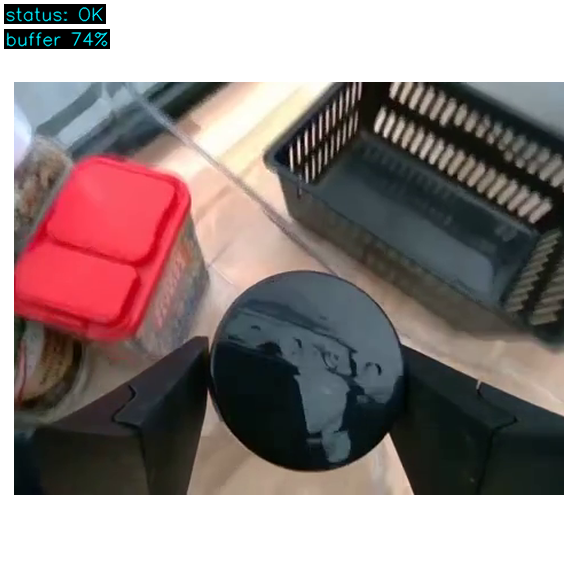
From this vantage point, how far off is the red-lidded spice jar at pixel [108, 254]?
Approximately 0.121m
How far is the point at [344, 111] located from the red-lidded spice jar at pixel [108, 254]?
Approximately 0.166m
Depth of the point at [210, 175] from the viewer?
Approximately 0.236m
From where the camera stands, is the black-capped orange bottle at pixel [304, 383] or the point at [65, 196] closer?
The black-capped orange bottle at pixel [304, 383]
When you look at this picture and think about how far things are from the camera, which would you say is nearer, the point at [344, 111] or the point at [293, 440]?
The point at [293, 440]
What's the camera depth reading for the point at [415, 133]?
Approximately 0.239m
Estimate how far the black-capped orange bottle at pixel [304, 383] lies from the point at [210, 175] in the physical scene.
Approximately 0.190m
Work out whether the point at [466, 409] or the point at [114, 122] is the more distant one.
The point at [114, 122]
